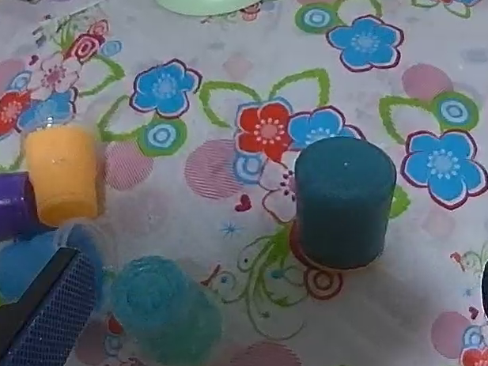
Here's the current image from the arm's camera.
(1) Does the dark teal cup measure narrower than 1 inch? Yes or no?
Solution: No
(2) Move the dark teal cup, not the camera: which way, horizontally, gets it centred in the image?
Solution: left
